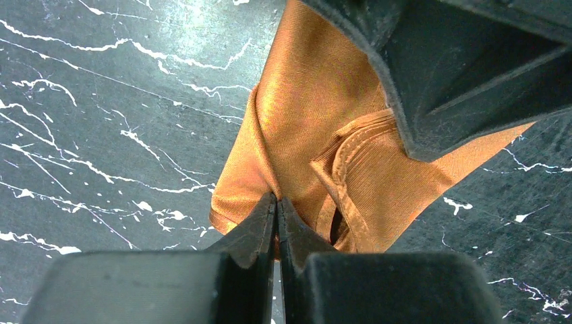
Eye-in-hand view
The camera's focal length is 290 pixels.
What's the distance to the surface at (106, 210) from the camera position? 18.7 centimetres
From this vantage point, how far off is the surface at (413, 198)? 14.2 centimetres
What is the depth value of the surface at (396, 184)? 13.9 centimetres
